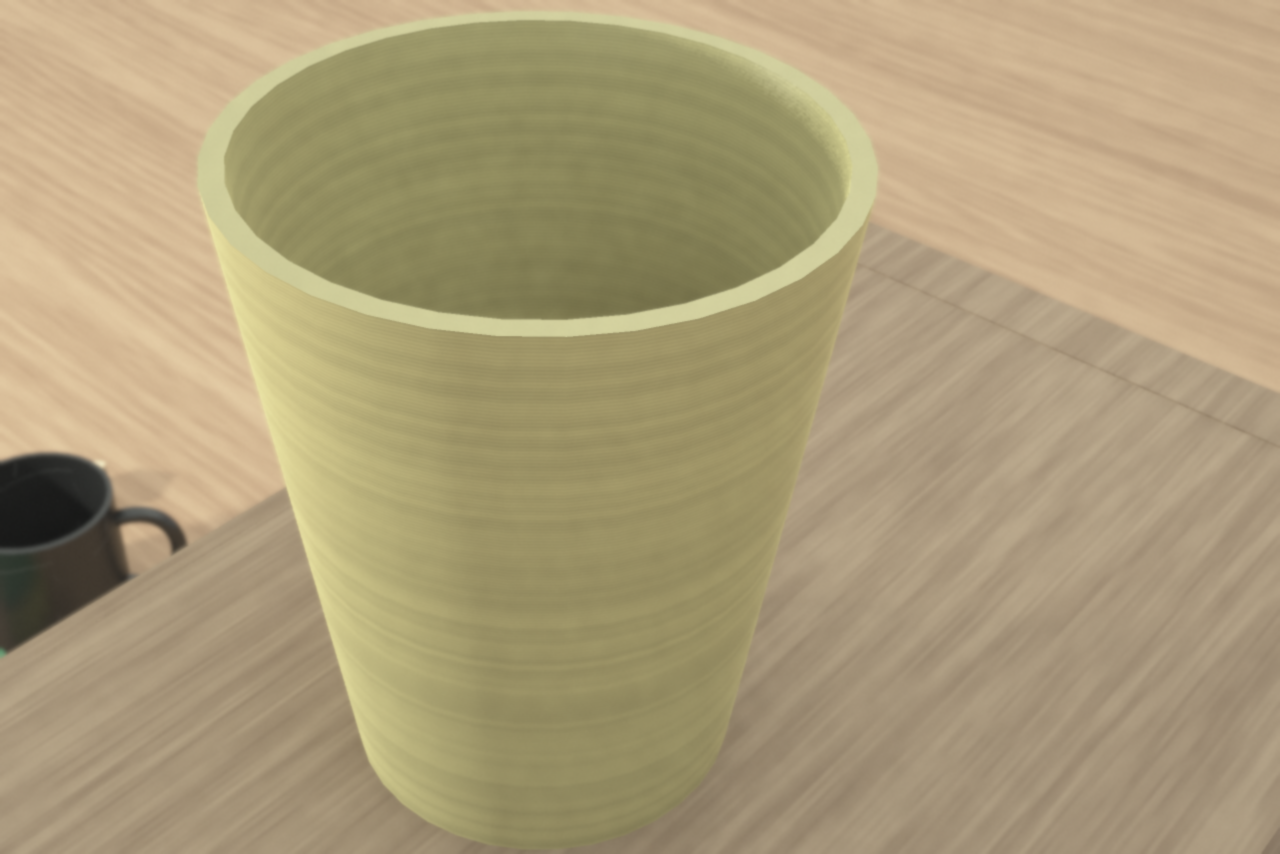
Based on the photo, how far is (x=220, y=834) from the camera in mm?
233

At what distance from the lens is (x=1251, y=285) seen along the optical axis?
134.4 cm

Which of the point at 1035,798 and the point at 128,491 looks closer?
the point at 1035,798

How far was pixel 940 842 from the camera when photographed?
0.774ft

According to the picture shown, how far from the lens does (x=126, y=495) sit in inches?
43.14

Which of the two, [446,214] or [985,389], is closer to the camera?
[446,214]

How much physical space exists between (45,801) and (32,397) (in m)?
1.002

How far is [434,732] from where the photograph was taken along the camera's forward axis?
0.218 m

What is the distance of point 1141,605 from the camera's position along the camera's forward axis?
27.6 cm

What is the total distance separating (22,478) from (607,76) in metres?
0.846

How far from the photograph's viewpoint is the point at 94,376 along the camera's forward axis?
119.9 cm

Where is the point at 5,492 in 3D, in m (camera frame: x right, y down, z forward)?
(-0.372, 0.038, 0.991)

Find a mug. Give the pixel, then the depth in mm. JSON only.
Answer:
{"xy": [73, 563], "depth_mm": 938}

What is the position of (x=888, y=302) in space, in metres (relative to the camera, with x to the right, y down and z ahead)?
(0.051, -0.026, 0.347)

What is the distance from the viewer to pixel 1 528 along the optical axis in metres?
1.001

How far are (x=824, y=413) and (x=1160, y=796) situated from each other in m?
0.100

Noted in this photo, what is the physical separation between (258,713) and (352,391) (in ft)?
0.295

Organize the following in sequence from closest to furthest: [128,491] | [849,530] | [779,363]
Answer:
[779,363]
[849,530]
[128,491]
